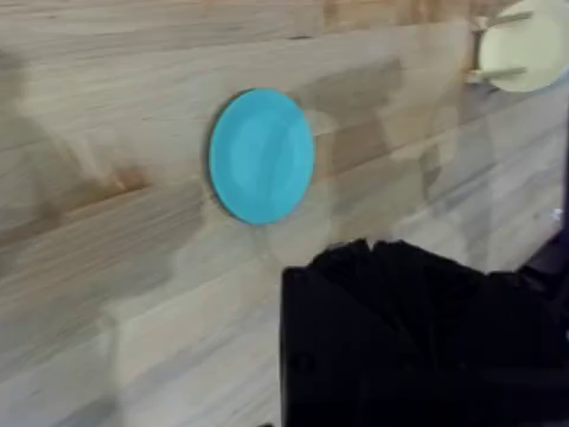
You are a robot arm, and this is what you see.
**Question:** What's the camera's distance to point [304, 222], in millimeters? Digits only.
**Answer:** 430

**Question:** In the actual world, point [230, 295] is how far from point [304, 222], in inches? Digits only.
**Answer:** 4

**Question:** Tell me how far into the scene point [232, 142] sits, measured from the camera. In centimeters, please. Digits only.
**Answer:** 36

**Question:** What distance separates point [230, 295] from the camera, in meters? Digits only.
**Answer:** 0.38

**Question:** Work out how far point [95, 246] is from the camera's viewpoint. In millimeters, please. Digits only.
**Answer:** 295

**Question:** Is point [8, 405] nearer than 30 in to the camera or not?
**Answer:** Yes

